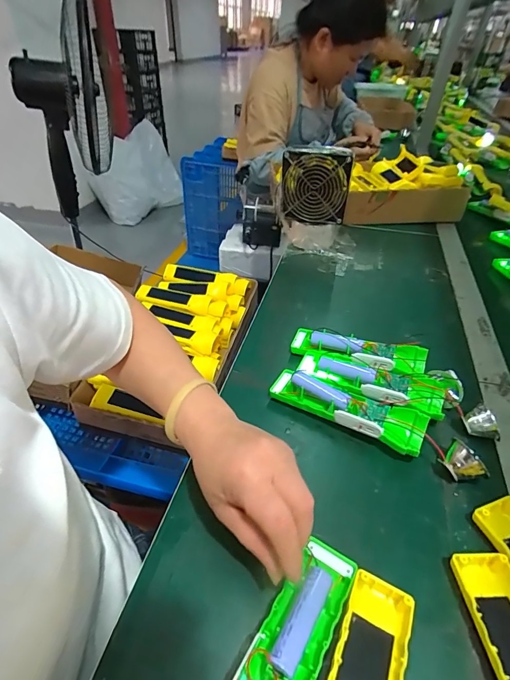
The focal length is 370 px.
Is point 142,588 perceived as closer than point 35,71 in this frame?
Yes

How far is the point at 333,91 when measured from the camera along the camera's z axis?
3.784 ft

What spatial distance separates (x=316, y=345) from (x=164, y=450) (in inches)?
12.30

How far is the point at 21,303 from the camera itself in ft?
0.738

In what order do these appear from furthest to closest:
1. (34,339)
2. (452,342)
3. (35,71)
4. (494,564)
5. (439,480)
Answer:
(35,71) > (452,342) > (439,480) > (494,564) > (34,339)

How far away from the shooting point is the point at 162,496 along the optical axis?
534 millimetres

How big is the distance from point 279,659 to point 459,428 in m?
0.283

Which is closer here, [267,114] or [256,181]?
[267,114]

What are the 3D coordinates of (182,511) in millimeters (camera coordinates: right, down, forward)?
(-64, 151, 326)

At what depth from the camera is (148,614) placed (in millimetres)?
270

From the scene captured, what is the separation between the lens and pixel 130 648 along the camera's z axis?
0.840ft

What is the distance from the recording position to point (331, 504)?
1.117 ft

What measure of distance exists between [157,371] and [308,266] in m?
0.415

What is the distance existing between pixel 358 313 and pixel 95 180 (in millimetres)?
2300

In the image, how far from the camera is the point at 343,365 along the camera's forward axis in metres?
0.433

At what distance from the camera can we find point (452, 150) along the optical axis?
1189 millimetres

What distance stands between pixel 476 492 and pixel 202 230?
1879 millimetres

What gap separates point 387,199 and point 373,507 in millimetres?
644

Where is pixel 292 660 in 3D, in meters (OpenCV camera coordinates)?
(0.023, 0.198, 0.228)

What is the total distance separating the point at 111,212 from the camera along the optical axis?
2388mm

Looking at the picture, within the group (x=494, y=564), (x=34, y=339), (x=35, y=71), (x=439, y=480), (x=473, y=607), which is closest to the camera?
(x=34, y=339)

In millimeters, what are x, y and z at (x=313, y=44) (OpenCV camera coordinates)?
(162, -814, 1022)

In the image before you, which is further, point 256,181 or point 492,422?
point 256,181
